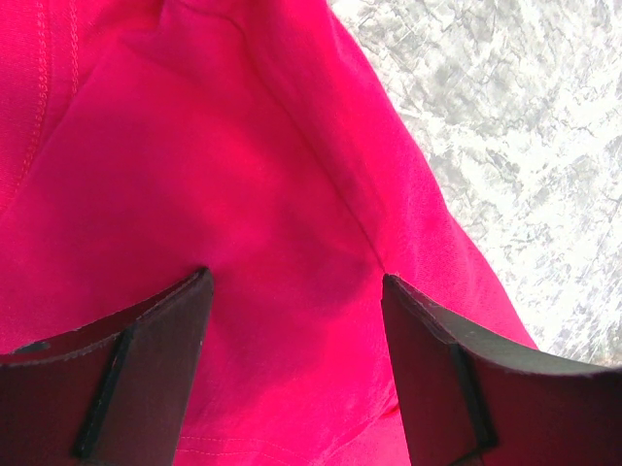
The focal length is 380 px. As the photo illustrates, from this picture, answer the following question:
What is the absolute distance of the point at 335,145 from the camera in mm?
142

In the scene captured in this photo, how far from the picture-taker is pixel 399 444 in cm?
23.9

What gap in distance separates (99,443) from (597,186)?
13.66 inches

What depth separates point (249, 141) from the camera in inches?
5.42

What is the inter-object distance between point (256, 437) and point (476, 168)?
0.182 m

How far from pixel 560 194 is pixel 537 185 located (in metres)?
0.031

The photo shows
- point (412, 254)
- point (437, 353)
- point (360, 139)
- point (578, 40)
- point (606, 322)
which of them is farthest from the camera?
point (606, 322)

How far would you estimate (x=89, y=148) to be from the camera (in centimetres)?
11.8

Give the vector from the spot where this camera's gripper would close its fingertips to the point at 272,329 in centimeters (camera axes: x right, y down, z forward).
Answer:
(-1.0, 2.2, 1.3)

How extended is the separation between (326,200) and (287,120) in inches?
1.36

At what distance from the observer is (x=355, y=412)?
19.2 cm

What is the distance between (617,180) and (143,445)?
1.204ft

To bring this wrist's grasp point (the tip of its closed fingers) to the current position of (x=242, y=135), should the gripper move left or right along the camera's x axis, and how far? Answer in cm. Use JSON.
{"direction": "left", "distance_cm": 1.8}

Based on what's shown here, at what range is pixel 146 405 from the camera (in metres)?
0.094

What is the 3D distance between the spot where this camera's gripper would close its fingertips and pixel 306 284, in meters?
0.013

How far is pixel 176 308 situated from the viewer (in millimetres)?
113

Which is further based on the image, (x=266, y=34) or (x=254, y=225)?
(x=254, y=225)

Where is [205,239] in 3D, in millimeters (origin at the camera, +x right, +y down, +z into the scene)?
(-38, 1, 139)

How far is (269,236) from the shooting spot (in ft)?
0.493

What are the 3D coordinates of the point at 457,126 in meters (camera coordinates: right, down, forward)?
(0.077, -0.057, 0.198)

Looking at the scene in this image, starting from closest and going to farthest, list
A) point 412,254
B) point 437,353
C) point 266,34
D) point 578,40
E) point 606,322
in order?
point 437,353 < point 266,34 < point 412,254 < point 578,40 < point 606,322

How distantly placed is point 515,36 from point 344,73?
0.415ft

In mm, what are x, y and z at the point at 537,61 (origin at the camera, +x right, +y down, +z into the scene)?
(130, -99, 213)

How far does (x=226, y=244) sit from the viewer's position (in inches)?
5.63

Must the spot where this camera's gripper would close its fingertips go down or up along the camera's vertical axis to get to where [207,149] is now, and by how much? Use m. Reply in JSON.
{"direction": "up", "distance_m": 0.048}

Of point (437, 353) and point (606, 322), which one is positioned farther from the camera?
point (606, 322)

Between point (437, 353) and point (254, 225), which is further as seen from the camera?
point (254, 225)
